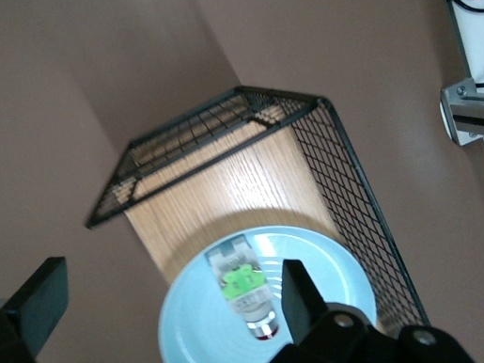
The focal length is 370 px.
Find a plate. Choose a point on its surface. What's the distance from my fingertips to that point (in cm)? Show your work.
Where the fingertips would meet: at (174, 279), depth ~ 16.4 cm
Plate: at (201, 330), depth ~ 32.1 cm
Forward = object depth - fingertip depth = 32.1 - 16.4 = 15.7 cm
Right of the fingertips ~ 1.4 cm
Down from the fingertips ~ 10.5 cm
Total distance = sqrt(forward**2 + right**2 + down**2) = sqrt(15.7**2 + 1.4**2 + 10.5**2) = 18.9 cm
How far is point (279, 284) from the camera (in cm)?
31.7
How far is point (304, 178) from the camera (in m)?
0.31
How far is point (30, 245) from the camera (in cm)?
46.2
